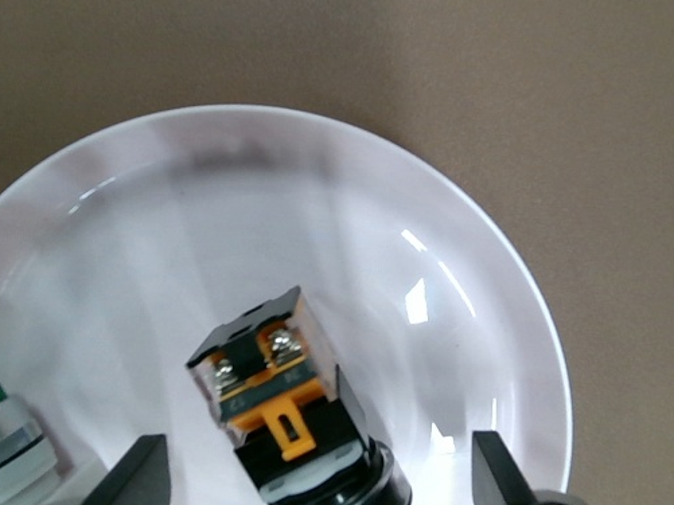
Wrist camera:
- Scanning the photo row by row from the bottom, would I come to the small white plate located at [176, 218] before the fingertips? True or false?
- False.
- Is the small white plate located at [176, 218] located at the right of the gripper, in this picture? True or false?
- False.
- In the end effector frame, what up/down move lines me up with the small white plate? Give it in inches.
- 2.8 inches up.
